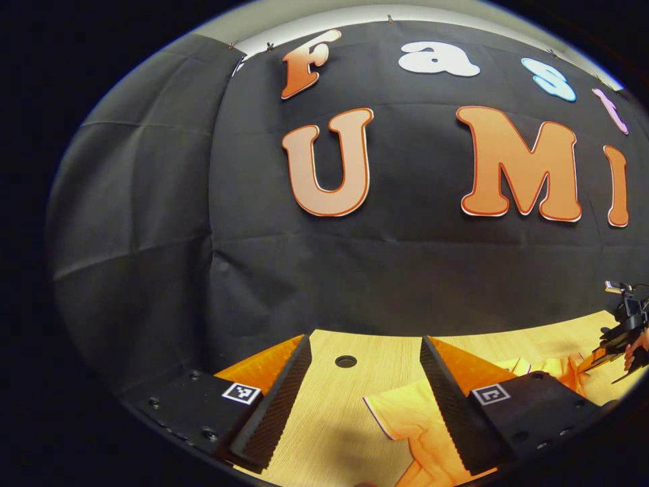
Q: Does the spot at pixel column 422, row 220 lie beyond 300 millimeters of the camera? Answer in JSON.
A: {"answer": true}
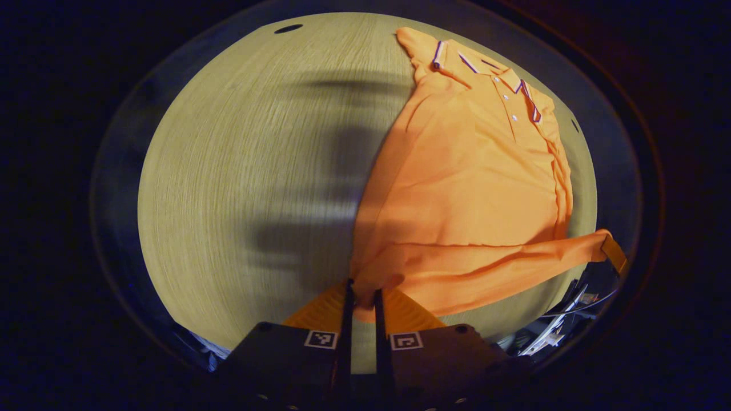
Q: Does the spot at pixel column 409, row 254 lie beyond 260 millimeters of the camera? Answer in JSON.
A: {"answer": false}
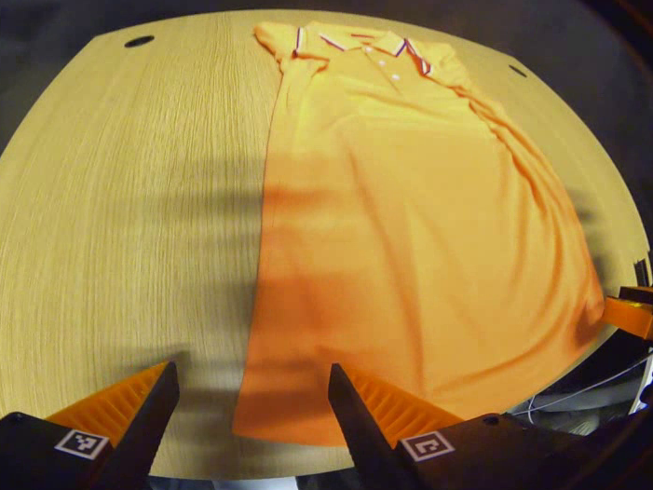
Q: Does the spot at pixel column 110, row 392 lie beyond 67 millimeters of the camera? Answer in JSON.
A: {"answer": true}
